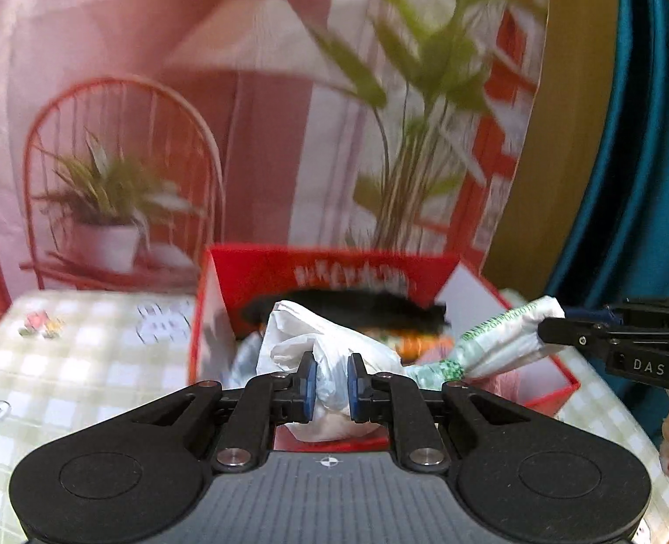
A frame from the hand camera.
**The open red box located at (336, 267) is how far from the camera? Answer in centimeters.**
35.4 cm

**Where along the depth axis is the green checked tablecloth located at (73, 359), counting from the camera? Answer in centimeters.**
27.9 cm

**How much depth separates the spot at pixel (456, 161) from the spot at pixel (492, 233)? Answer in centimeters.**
8.9 cm

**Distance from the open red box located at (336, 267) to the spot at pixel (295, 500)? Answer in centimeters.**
31.2 cm

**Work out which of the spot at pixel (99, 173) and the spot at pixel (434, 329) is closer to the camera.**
the spot at pixel (434, 329)

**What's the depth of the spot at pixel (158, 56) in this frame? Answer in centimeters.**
32.9 cm

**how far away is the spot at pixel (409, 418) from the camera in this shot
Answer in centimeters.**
7.2 cm

